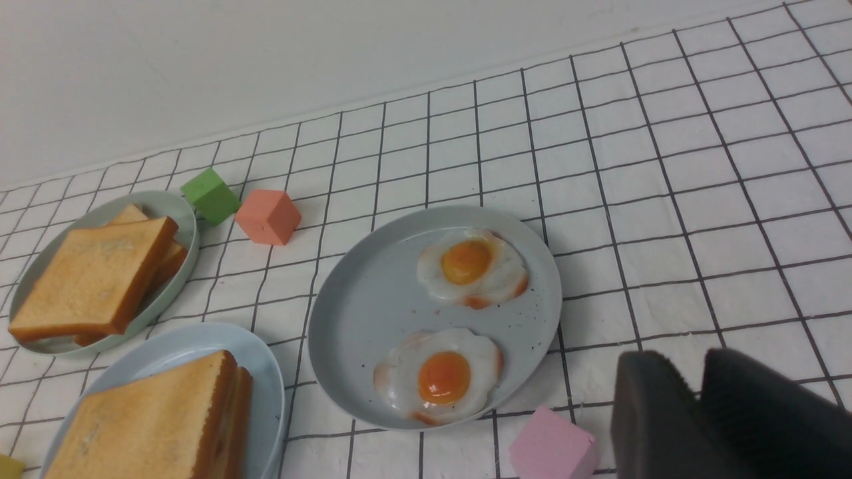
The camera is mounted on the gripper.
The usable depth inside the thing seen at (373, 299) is 0.6 inches.
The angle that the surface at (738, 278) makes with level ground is 0 deg.
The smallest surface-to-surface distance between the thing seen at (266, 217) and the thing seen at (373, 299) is 3.2 inches.
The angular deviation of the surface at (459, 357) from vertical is 79 deg.
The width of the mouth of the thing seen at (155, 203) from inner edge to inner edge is 7.0 inches.
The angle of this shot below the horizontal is 46 deg.
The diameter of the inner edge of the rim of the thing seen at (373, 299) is 6.7 inches.
